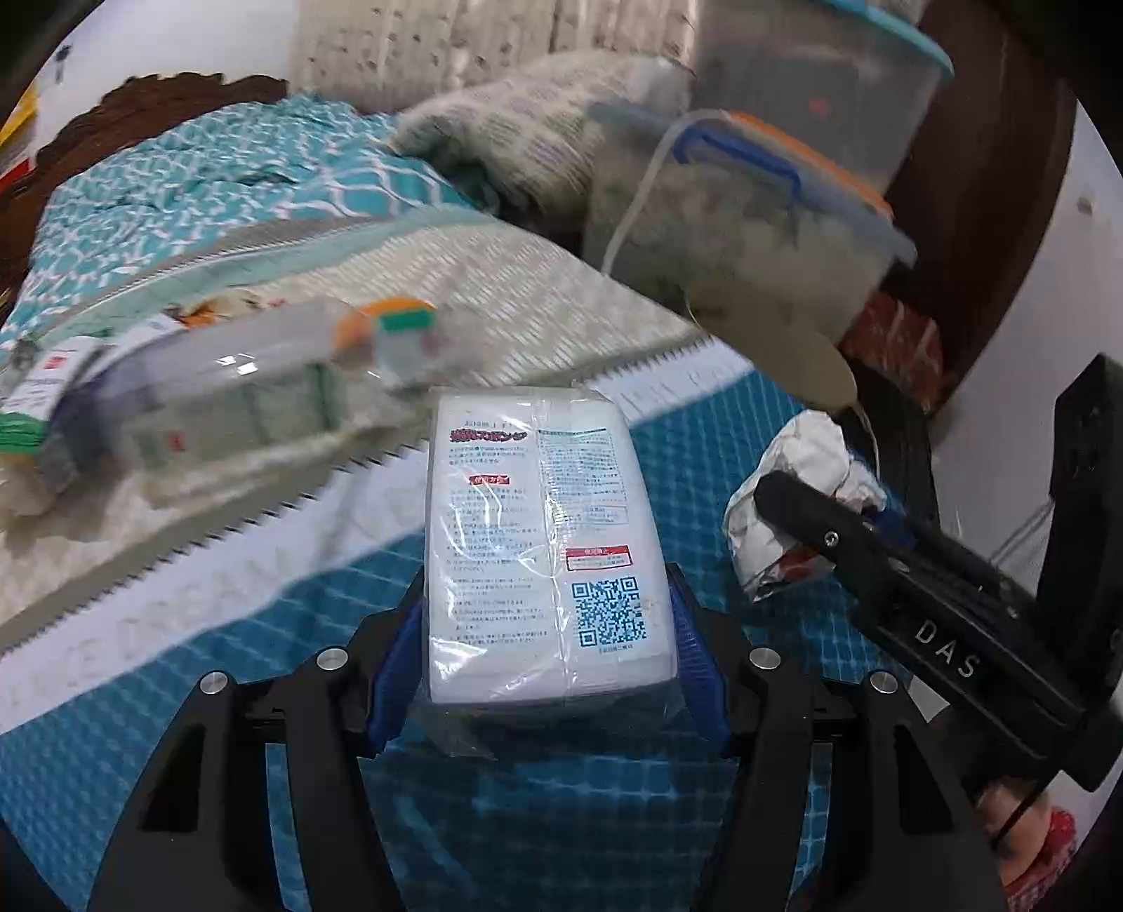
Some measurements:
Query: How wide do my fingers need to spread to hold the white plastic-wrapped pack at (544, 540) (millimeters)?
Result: 60 mm
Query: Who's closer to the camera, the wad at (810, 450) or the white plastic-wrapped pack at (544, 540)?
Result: The white plastic-wrapped pack
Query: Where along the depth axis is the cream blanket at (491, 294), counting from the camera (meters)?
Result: 0.330 m
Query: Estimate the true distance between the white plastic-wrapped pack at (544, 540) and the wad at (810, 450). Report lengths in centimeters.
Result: 10.4 cm
